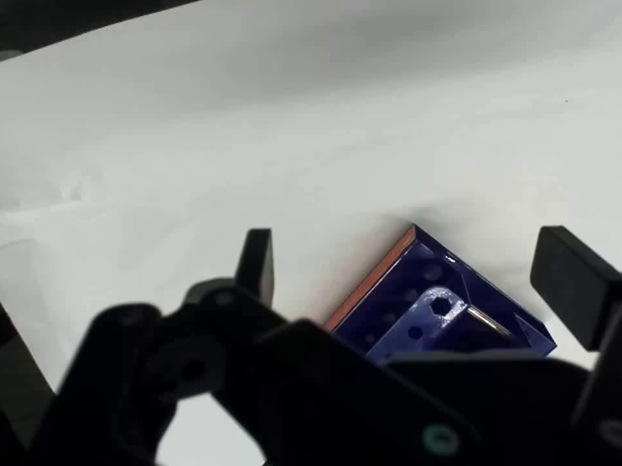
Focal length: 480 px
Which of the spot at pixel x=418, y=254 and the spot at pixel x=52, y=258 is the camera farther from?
Probably the spot at pixel x=52, y=258.
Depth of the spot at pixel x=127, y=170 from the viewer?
About 349 mm.
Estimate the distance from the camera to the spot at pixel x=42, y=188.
Approximately 359 mm.
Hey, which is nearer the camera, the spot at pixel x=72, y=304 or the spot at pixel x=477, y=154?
That's the spot at pixel x=477, y=154.
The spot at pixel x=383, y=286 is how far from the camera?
326 mm, roughly.
